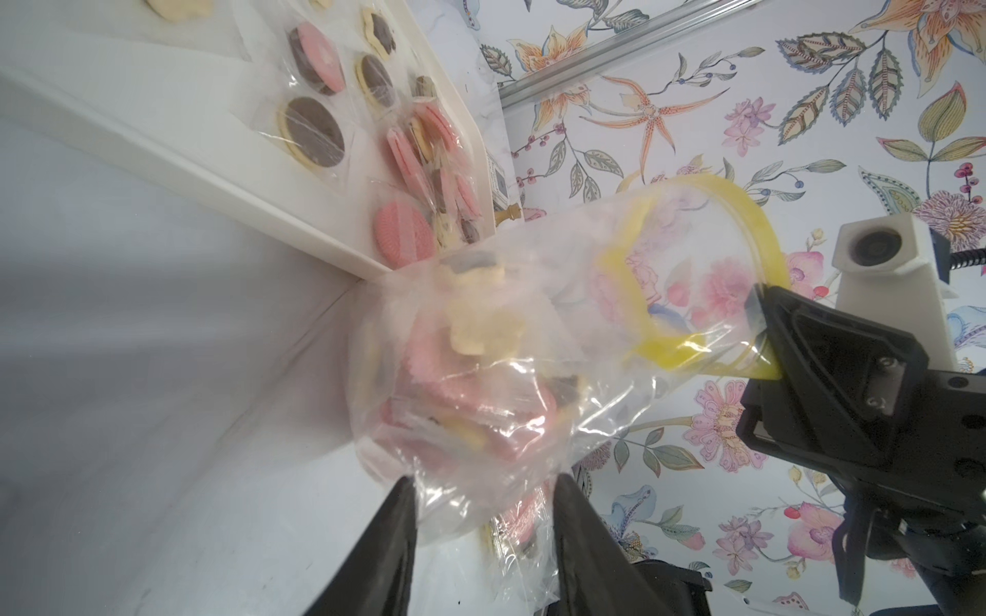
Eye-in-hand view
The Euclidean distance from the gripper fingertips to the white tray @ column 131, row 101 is 0.150m.
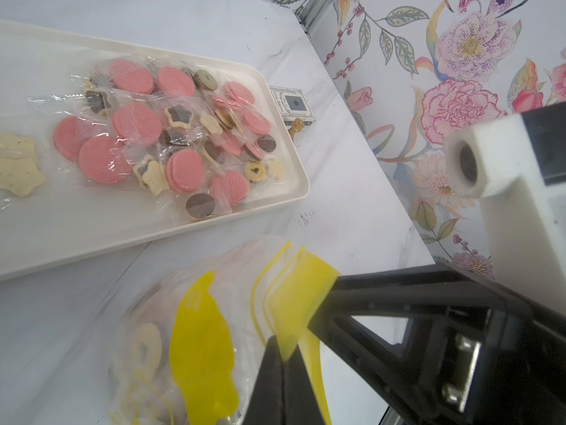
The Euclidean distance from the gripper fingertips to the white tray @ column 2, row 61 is 0.345m.
